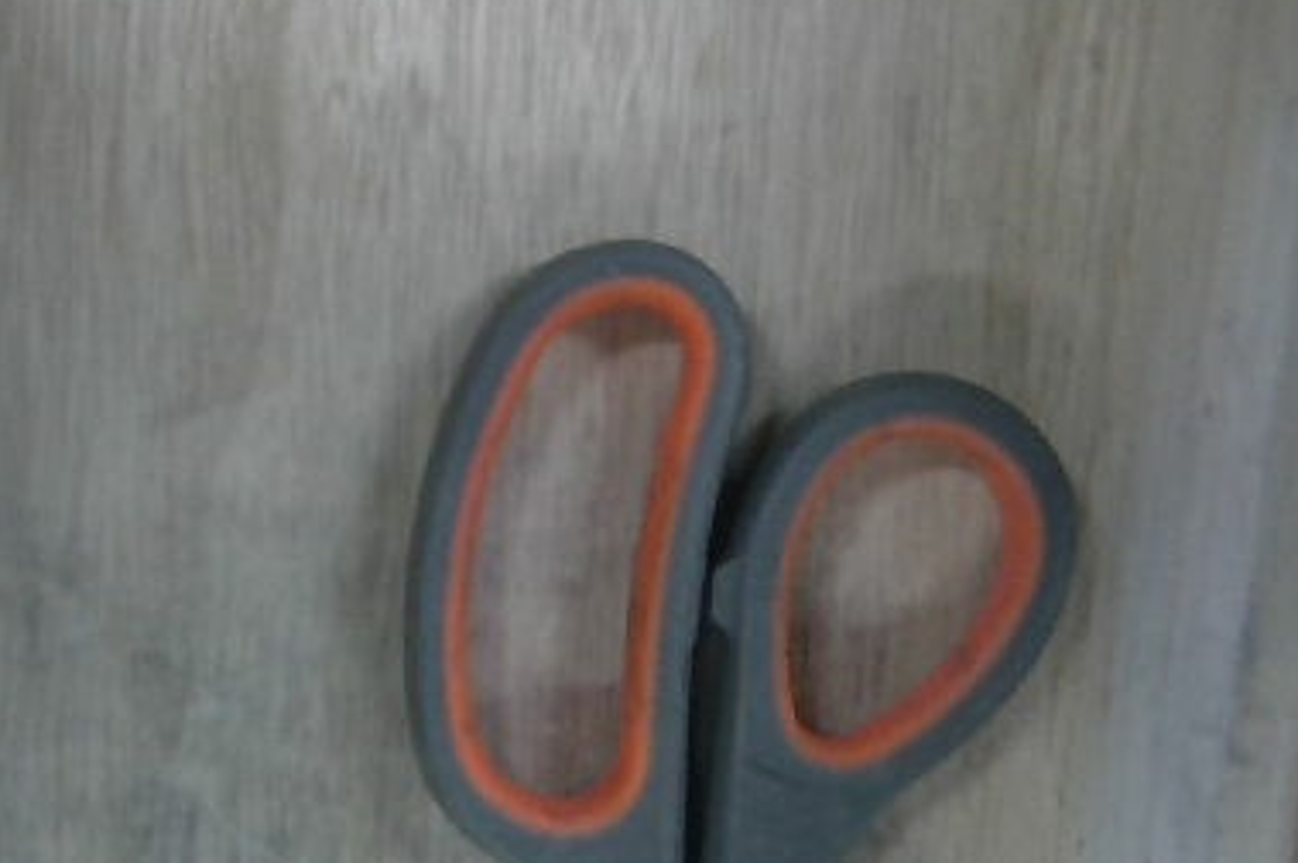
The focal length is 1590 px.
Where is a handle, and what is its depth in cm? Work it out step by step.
Position in the image: (601, 847)
Opposite edges: (407, 659), (687, 688)
Apparent span = √((687 − 407)² + (688 − 659)²) = 281 px
True span ≈ 3.3 cm
Depth = focal length × true span / apparent span = 1590 × 3.3 / 281 = 18.7 cm
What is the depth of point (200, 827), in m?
0.19
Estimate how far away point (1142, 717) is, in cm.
18.9
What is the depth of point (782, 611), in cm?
18.7
